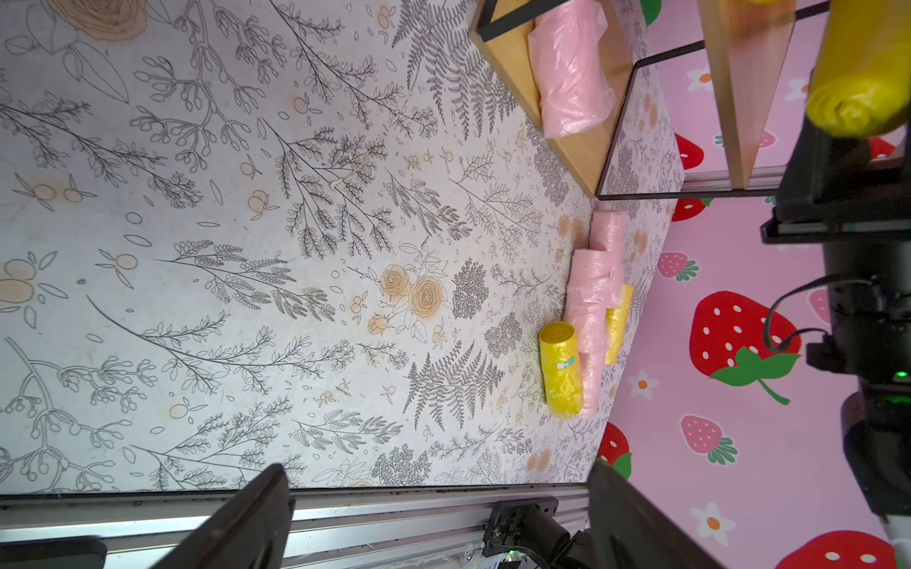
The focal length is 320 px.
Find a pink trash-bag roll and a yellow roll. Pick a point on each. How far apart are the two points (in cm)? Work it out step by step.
Pink trash-bag roll: pixel (577, 93), depth: about 31.6 cm
Yellow roll: pixel (561, 368), depth: about 43.3 cm
Gap in the image plane: about 28.3 cm
Depth gap = 43.3 - 31.6 = 11.7 cm
Total distance = sqrt(gap in the image plane^2 + depth gap^2) = sqrt(28.3^2 + 11.7^2) = 30.6 cm
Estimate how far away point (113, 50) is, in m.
0.157
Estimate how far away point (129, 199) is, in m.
0.169
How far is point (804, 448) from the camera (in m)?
0.532
